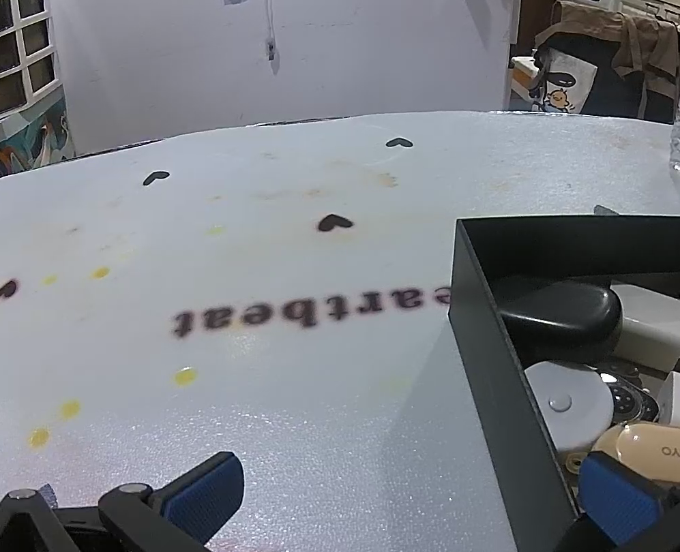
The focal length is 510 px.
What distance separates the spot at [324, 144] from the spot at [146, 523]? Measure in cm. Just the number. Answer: 47.9
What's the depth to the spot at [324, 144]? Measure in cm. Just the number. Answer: 52.2
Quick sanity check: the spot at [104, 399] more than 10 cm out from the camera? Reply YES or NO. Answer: YES.
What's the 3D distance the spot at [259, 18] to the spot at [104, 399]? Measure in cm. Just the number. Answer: 104.7
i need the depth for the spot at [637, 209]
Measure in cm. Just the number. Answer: 39.5
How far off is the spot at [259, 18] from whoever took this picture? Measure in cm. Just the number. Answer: 106.9
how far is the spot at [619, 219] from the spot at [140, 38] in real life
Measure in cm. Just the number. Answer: 116.1
